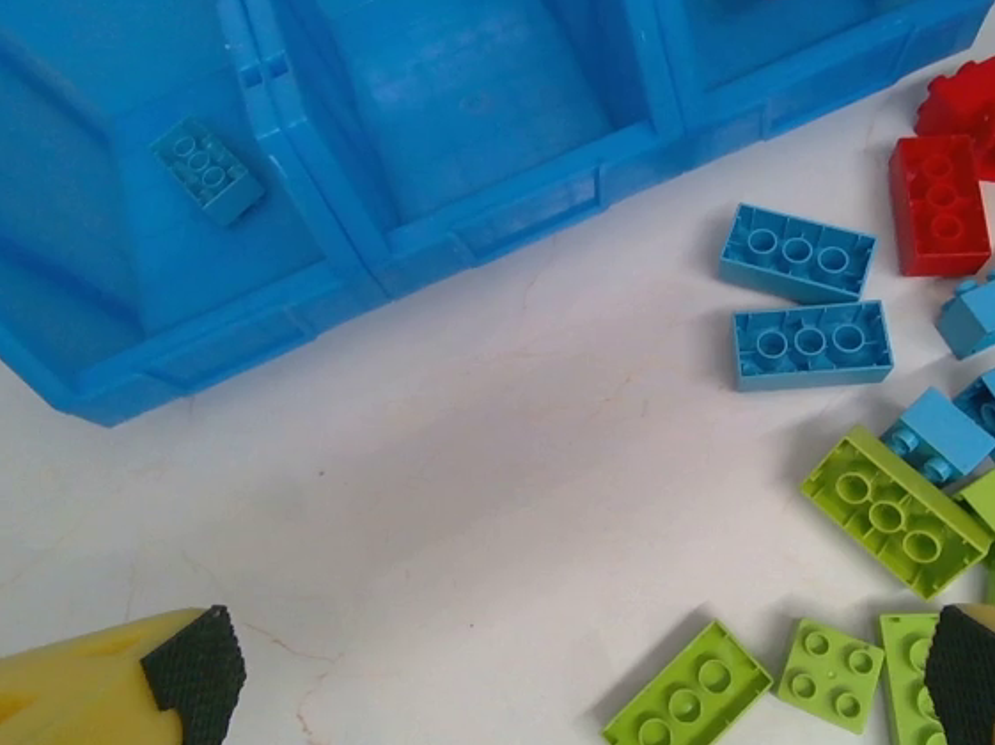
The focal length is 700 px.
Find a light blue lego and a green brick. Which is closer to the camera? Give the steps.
Light blue lego: pixel (807, 346), depth: about 30.9 cm
Green brick: pixel (907, 524), depth: about 27.0 cm
Depths: 27.0 < 30.9
Closer: green brick
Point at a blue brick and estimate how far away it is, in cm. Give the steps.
Pixel: (800, 259)
Edges: (728, 242), (865, 276)
Span in the image = sqrt((865 - 728)^2 + (276 - 242)^2) = 141 px
Physical span: about 6.3 cm
Distance = focal length * physical span / span in the image = 700 * 6.3 / 141 = 31.3 cm
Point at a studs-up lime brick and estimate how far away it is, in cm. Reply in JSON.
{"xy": [713, 680], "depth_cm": 27.5}
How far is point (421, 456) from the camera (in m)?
0.332
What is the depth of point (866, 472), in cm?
27.5
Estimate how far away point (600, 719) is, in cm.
28.1
